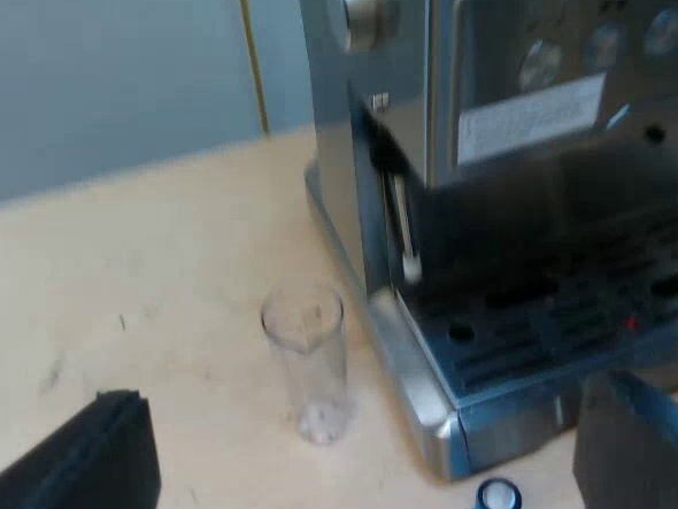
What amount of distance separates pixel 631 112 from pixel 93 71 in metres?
0.848

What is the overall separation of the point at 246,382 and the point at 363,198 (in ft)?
0.586

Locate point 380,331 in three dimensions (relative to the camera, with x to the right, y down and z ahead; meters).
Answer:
(0.030, 0.055, 0.497)

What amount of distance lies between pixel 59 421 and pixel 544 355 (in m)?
0.359

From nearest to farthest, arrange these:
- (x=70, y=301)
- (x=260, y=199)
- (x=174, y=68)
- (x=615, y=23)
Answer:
(x=615, y=23) → (x=70, y=301) → (x=260, y=199) → (x=174, y=68)

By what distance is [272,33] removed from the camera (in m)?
1.076

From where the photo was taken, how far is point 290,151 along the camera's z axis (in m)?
0.753

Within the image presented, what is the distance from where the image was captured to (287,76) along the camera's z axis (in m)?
1.126

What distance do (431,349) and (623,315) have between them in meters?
0.135

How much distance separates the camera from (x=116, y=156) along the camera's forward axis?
1.086 m

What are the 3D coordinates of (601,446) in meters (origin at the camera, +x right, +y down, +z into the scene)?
(0.041, 0.030, 0.109)

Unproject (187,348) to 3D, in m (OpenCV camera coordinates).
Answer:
(-0.123, 0.077, 0.569)

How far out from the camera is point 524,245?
20.95 inches

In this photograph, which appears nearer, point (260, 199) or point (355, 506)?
point (355, 506)

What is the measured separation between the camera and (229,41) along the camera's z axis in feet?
3.452

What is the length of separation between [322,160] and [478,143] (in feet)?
0.826

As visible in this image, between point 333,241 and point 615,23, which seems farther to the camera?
point 333,241

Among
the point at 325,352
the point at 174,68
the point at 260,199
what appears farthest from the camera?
the point at 174,68

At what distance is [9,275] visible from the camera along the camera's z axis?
2.139 feet

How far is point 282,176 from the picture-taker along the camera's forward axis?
722mm

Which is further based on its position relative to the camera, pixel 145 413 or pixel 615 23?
pixel 615 23

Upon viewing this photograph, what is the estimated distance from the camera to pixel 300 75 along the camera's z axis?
1.134 m
